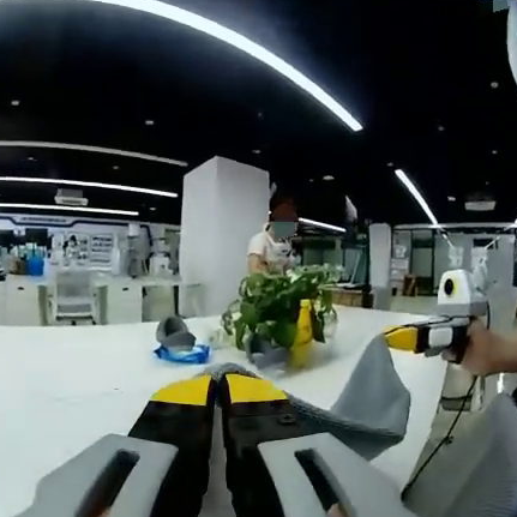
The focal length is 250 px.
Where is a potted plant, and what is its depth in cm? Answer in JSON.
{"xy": [262, 318], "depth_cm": 77.6}
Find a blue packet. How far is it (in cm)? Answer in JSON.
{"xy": [197, 354], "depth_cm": 74.5}
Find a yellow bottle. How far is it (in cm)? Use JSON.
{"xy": [304, 336], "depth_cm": 71.2}
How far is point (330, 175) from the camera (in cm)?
401.4
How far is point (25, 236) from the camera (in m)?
4.420
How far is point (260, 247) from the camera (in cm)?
176.9
